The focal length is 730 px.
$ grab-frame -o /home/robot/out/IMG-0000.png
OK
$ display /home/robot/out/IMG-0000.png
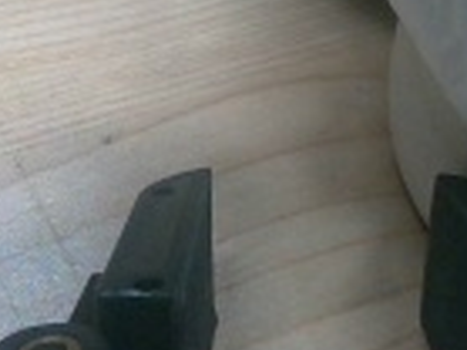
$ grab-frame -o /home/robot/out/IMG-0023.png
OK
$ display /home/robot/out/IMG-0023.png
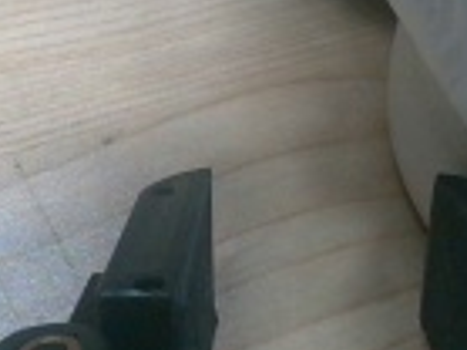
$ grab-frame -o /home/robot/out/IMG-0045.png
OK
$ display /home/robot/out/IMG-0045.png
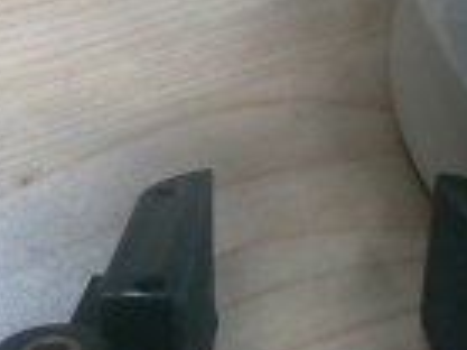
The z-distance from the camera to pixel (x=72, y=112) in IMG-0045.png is thirteen centimetres.
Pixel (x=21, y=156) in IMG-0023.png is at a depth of twelve centimetres.
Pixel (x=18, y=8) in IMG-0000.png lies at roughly fourteen centimetres from the camera.
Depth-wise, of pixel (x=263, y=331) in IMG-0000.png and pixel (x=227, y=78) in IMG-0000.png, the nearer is pixel (x=263, y=331) in IMG-0000.png.
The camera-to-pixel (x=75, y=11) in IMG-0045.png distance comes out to fourteen centimetres.
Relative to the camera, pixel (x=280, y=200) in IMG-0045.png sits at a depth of twelve centimetres.
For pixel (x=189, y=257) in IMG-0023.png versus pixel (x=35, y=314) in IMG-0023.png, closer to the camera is pixel (x=189, y=257) in IMG-0023.png.
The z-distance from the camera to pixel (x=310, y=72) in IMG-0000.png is fourteen centimetres.
